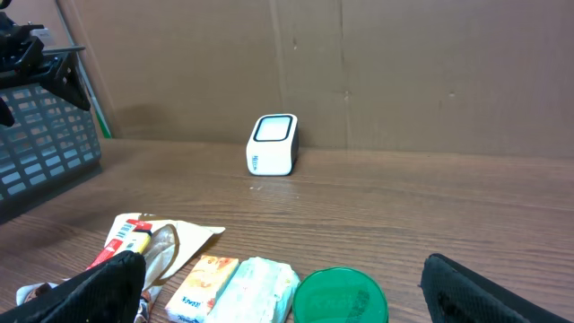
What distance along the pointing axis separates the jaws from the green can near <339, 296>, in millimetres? The forward offset of the green can near <339, 296> from the gripper's fingertips along the gripper's axis is 75mm.
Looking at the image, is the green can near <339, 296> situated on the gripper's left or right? To center on the green can near <339, 296>, the arm must translate right.
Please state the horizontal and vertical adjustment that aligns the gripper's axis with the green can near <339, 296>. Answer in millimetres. The alignment correction needed for the green can near <339, 296> in gripper coordinates is 39mm right and 102mm down.
